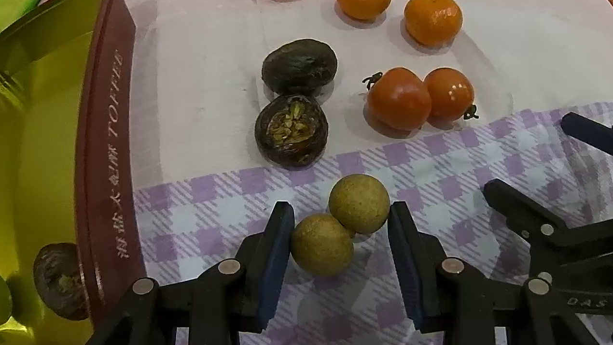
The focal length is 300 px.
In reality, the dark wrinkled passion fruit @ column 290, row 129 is 1.4 inches wide.
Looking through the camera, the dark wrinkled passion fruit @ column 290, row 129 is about 5.3 inches away.
